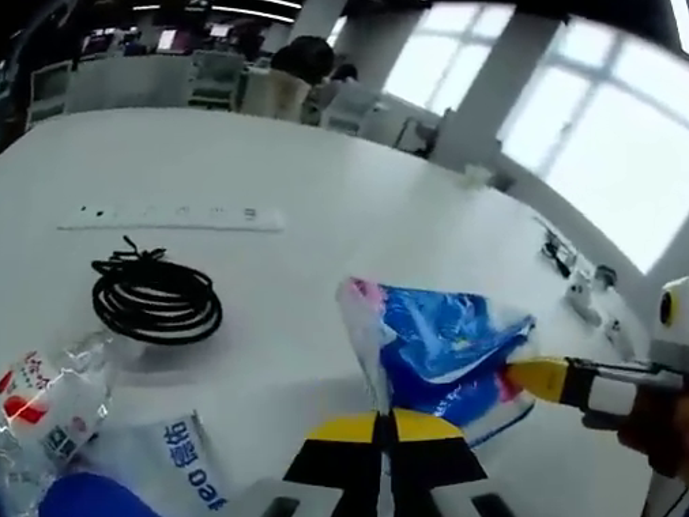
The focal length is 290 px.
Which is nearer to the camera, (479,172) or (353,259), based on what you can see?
(353,259)

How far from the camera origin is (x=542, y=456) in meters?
0.186

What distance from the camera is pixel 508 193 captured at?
2.137 m

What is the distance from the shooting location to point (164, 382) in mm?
155

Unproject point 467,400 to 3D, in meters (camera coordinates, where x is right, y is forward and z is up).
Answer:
(0.068, 0.137, -0.079)

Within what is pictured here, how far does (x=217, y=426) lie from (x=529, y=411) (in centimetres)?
21.3

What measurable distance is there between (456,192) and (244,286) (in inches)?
29.42

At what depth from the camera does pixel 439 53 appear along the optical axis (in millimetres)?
2858

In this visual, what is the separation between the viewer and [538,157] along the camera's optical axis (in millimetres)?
1881

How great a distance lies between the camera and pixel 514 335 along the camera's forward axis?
0.521 ft

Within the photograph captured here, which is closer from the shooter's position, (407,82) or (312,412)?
(312,412)

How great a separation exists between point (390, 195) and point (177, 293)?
460mm

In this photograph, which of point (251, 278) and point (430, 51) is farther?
point (430, 51)

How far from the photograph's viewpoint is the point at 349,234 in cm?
38.5

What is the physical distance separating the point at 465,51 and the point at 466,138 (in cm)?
243.9

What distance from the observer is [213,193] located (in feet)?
1.168

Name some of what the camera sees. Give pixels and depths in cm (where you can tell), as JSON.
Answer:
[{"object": "blue-and-white wipes pack", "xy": [136, 497]}, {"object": "white power strip", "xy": [172, 218], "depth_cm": 29.0}, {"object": "crumpled clear bottle", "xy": [41, 410]}, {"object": "blue plastic packet", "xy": [435, 350], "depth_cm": 13.8}, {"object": "coiled black cable", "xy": [157, 301]}]

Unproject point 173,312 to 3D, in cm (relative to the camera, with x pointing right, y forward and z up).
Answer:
(-11.5, 16.7, -3.2)
